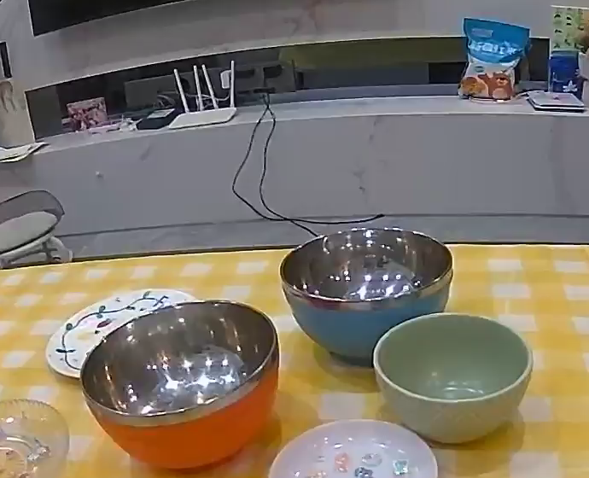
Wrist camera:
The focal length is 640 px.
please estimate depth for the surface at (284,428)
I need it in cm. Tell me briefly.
The camera is 40 cm from the surface at (284,428).
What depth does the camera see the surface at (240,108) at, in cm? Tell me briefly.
That's 193 cm.
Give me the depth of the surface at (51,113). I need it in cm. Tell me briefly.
216 cm.
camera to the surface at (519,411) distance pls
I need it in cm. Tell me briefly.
About 39 cm from the camera.
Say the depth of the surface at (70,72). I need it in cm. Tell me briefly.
That's 206 cm.
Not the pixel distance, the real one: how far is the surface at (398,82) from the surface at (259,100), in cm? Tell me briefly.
Around 42 cm.
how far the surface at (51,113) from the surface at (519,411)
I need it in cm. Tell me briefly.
They're about 213 cm apart.
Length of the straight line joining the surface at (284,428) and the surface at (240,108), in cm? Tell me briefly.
I get 162 cm.
